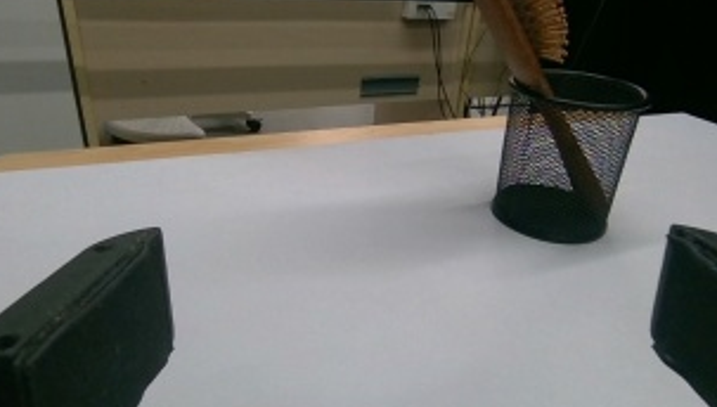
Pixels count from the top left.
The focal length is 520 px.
ok so the surface at (x=472, y=86) and the surface at (x=285, y=209), which one is further away from the camera in this shot
The surface at (x=472, y=86)
Quick one: depth of the surface at (x=117, y=81)? [metres]
1.35 m
Could you estimate how far the surface at (x=476, y=98) is from the camera? [metres]
1.82 m
Give me the range from the camera to the surface at (x=289, y=62). [metres]
1.51 m
What's the camera depth reading for the surface at (x=429, y=126)? [metres]
0.62 m
